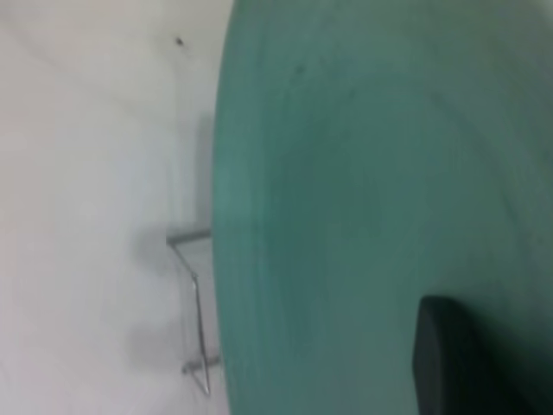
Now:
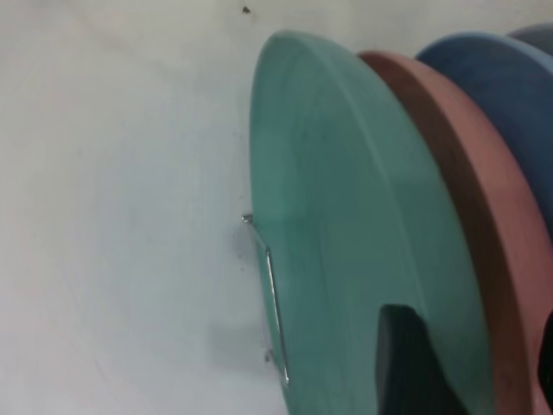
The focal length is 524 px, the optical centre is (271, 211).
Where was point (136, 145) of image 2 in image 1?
[61, 157]
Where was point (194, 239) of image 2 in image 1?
[113, 251]
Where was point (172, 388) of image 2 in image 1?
[80, 394]
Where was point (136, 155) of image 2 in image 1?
[60, 166]
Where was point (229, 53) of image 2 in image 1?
[159, 78]
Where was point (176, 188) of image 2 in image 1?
[98, 201]
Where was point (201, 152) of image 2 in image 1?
[126, 169]
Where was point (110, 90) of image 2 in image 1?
[38, 101]
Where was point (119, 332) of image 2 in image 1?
[30, 338]
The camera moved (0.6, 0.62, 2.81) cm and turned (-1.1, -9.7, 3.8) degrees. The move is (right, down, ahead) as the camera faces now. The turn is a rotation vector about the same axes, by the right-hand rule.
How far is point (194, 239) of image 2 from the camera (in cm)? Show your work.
Same point in image 1: (113, 251)
Lens distortion: small
Without the rotation = (113, 251) rotated by (1.1, 9.7, -3.8) degrees = (209, 247)
Shift in x = 209 - 194 = 15 px
Pixels from centre = 209 - 271 = -62 px
Depth = (focal length * move right - pixels from centre * move ahead) / shift = (524 * 0.6 - (-62) * 2.81) / 15 = (314.4 - (-174.22)) / 15 = 488.62 / 15 = 32.6 cm
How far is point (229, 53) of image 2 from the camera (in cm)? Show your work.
Same point in image 1: (159, 78)
Lens distortion: small
Without the rotation = (159, 78) rotated by (1.1, 9.7, -3.8) degrees = (240, 75)
Shift in y = 75 - 53 = 22 px
Pixels from centre = 75 - 211 = -136 px
Depth = (focal length * move down - pixels from centre * move ahead) / shift = (524 * 0.62 - (-136) * 2.81) / 22 = (324.88 - (-382.16)) / 22 = 707.04 / 22 = 32.1 cm
